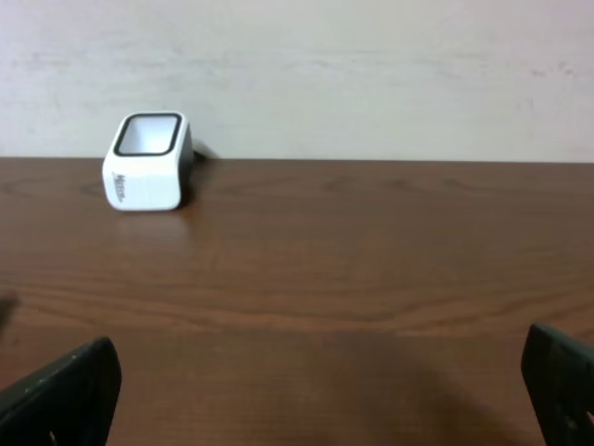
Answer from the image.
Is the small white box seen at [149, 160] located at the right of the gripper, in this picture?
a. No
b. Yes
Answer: a
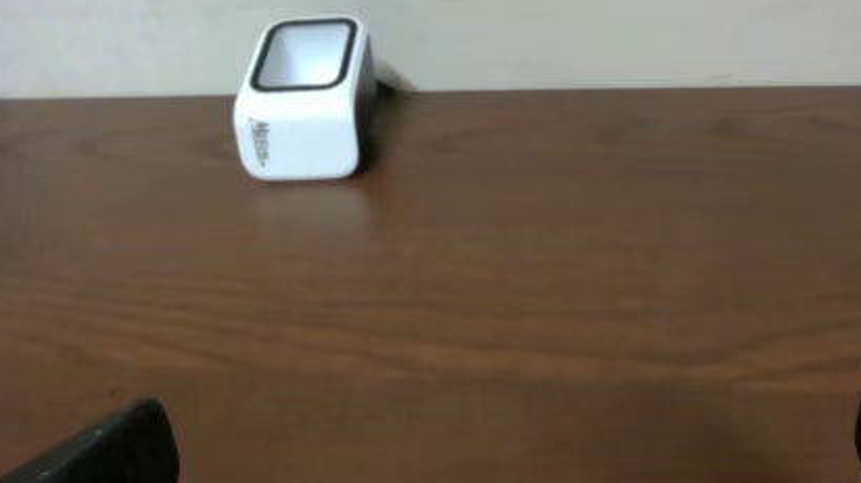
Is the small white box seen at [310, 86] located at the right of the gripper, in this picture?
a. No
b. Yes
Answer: a
